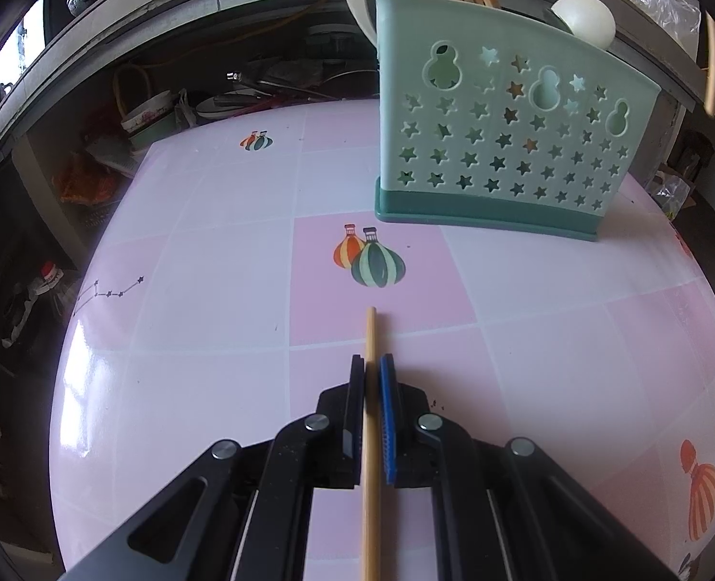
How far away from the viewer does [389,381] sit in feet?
0.33

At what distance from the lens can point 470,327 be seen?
14.2cm

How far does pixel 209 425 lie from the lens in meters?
0.11

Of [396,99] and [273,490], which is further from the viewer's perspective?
[396,99]

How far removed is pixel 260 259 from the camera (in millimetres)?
176

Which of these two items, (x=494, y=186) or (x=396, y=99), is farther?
(x=494, y=186)

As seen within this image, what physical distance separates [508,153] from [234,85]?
32.89 inches

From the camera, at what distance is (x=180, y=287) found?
164mm

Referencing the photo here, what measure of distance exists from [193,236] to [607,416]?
289 mm

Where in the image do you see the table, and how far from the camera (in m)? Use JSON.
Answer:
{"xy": [199, 260], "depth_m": 0.178}

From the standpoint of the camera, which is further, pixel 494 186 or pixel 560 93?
pixel 494 186

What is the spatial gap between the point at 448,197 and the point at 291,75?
635 millimetres

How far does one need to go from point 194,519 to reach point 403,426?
6.1cm

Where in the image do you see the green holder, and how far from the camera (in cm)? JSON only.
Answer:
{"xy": [502, 140], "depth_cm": 13.9}

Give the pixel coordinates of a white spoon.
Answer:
(585, 18)

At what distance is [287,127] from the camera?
0.30 metres

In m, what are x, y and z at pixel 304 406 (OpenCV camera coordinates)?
(-0.023, 0.051, 0.121)

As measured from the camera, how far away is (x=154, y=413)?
115mm

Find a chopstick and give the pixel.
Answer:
(369, 404)

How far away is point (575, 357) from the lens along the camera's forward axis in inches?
4.98

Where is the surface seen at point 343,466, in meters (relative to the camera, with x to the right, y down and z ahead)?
(-0.004, 0.047, 0.068)
